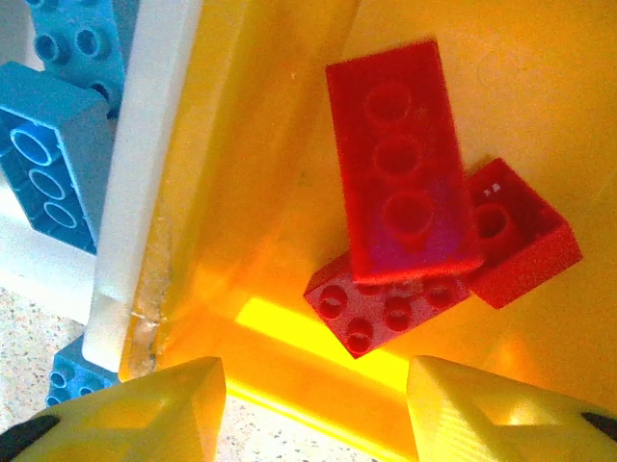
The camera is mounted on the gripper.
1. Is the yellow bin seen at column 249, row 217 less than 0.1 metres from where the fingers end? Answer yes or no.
yes
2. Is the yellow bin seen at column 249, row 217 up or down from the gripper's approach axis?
up
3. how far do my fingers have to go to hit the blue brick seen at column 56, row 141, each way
0.079 metres to the left, 0.047 metres up, 0.046 metres forward
